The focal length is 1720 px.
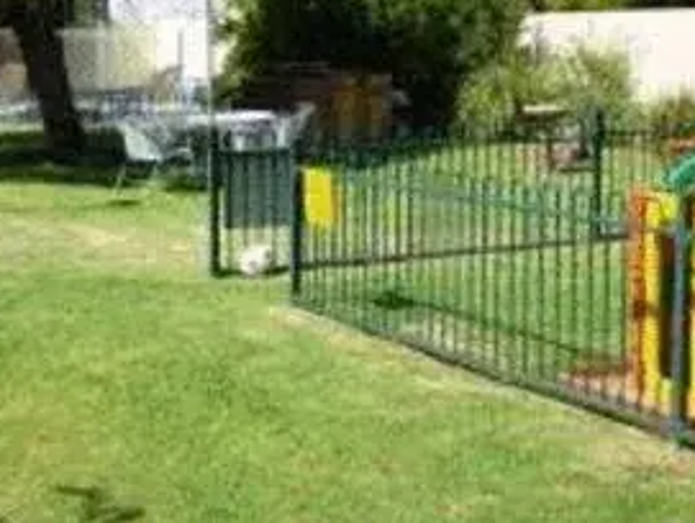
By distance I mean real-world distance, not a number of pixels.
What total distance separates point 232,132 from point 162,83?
13.1 metres

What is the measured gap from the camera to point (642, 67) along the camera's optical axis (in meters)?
26.8

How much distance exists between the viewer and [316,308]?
11.1m

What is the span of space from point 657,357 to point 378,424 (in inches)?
55.0

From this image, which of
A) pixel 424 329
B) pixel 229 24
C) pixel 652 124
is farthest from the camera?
pixel 229 24

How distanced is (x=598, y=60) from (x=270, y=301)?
14834 millimetres

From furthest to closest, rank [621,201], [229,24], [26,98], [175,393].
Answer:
[26,98], [229,24], [621,201], [175,393]

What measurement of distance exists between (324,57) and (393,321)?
16.1 m

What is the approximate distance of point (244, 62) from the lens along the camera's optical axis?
88.2ft

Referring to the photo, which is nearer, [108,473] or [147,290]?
[108,473]

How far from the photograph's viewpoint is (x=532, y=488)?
7.00 metres

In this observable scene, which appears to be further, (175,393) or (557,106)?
(557,106)

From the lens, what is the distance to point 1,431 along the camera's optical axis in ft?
26.2

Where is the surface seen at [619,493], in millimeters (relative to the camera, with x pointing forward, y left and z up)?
(6939, -1084, -925)

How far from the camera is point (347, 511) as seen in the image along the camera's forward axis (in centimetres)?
668

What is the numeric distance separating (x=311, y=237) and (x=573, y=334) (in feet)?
11.5

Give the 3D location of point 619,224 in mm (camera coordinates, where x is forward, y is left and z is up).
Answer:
(8620, -1355, 187)

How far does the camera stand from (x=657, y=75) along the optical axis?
26.7m

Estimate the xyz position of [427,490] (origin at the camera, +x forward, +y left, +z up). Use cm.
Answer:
(696, -32, -92)

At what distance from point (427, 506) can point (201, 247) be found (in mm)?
7659

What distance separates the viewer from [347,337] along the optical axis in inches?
404

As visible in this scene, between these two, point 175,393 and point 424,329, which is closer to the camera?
point 175,393

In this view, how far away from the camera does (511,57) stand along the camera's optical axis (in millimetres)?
26095
